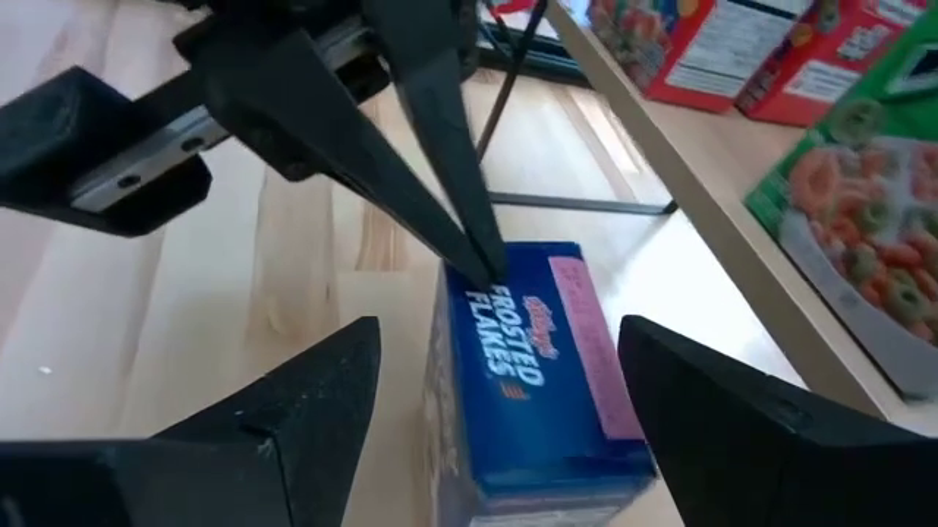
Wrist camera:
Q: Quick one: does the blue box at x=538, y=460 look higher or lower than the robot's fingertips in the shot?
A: The blue box at x=538, y=460 is lower in the shot.
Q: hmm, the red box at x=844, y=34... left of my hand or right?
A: Hmm, right.
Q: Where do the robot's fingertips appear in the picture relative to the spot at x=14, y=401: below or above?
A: In the picture, the robot's fingertips are above the spot at x=14, y=401.
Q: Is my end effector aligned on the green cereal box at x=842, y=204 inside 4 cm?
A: No
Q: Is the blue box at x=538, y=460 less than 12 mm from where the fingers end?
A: No
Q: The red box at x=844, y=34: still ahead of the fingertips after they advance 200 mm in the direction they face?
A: No
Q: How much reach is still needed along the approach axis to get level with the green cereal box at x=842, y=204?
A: 2.7 cm along the approach axis.
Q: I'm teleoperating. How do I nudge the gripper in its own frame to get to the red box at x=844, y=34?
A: Move the gripper 13.6 cm right, 7.4 cm up and 10.7 cm forward.
